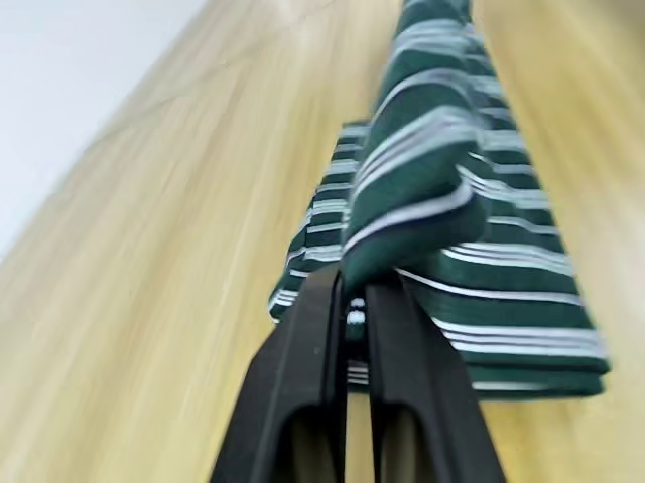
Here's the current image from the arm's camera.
[request] Less than 86 centimeters from the camera: is that where the surface at (129, 200) is? Write 1 for yes and 0 for no.
[reply] 1
[request] Which has the larger distance to the camera, the surface at (442, 134) or the surface at (504, 304)? Answer in a sentence.
[reply] Of the surface at (442, 134) and the surface at (504, 304), the one farther from the camera is the surface at (504, 304).
[request] Tell me the distance between the camera and the surface at (554, 389). Report lengths in centimetres. Answer in a sentence.
[reply] Measured from the camera, the surface at (554, 389) is 12.0 centimeters away.
[request] At what distance from the camera does the surface at (555, 291) appear in centimetres? Answer in a sentence.
[reply] The surface at (555, 291) sits 13.5 centimeters from the camera.
[request] What distance is the surface at (222, 251) from the camera at in centimetres? Answer in a sentence.
[reply] Seen from the camera, the surface at (222, 251) lies at a depth of 26.8 centimeters.
[request] What's the range from the camera to the surface at (85, 212) in centimetres? Answer in a sentence.
[reply] The surface at (85, 212) sits 46.1 centimeters from the camera.
[request] Estimate the true distance between the surface at (555, 291) and the surface at (85, 212). Report lengths in centimetres. Answer in a sentence.
[reply] The real-world distance between the surface at (555, 291) and the surface at (85, 212) is approximately 57.8 centimeters.
